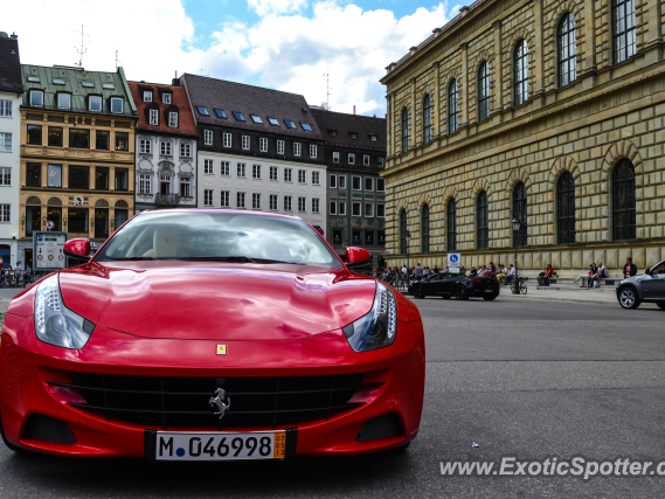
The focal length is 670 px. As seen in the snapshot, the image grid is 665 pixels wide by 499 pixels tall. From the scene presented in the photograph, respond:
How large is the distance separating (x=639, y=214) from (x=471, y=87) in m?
17.5

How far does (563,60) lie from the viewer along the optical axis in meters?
34.9

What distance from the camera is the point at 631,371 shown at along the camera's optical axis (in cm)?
680

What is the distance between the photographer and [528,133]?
1477 inches

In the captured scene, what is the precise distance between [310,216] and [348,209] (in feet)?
16.4

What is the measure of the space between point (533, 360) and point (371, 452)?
517cm

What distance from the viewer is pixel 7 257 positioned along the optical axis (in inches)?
2085

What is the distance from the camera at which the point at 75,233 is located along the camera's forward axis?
56.3m

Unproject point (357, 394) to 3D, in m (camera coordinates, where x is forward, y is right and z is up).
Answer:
(2.93, 0.11, -0.64)

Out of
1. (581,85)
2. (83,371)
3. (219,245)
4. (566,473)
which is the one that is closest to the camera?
(83,371)

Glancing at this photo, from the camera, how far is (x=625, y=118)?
3024 centimetres

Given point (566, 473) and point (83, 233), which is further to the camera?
point (83, 233)

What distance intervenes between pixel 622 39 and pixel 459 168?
50.8ft

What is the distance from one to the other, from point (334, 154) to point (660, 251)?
47.2 metres

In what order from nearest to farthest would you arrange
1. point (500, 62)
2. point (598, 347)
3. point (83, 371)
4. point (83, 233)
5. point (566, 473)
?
point (83, 371) < point (566, 473) < point (598, 347) < point (500, 62) < point (83, 233)

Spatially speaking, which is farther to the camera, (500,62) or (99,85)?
(99,85)

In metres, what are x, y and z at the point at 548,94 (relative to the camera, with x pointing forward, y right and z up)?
(35.71, 11.61, 8.35)

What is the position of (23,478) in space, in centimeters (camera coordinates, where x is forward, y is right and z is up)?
(316, -144, -107)

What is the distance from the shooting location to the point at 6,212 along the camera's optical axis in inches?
2127

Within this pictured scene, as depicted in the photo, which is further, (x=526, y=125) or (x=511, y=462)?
(x=526, y=125)

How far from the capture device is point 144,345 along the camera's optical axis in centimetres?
284

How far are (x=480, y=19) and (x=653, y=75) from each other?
16.9 metres

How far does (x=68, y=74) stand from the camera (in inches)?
2323
